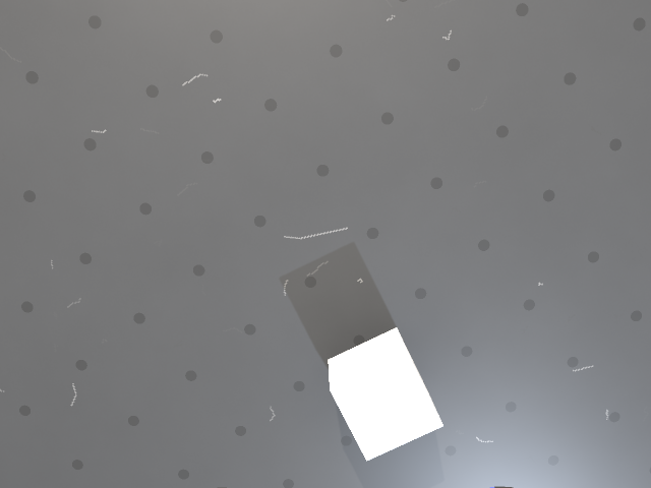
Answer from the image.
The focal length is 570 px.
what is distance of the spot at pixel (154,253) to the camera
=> Estimated at 0.273 metres.
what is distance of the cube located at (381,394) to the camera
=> Estimated at 0.247 metres.
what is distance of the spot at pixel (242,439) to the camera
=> Estimated at 0.290 metres.
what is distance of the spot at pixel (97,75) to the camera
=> Estimated at 0.258 metres.
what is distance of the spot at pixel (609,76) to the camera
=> Estimated at 0.262 metres.
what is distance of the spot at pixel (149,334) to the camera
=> Estimated at 0.280 metres.
